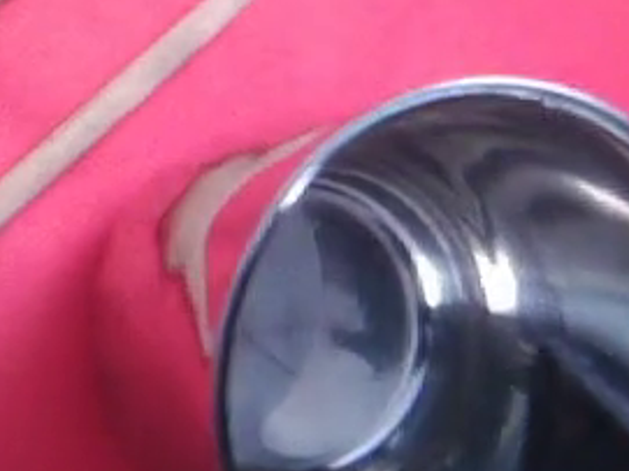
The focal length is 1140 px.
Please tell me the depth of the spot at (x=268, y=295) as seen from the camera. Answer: 18.3 cm.
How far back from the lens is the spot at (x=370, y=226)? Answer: 18.4 cm.
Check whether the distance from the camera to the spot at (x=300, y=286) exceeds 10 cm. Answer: Yes.
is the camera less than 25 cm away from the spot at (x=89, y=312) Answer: Yes.
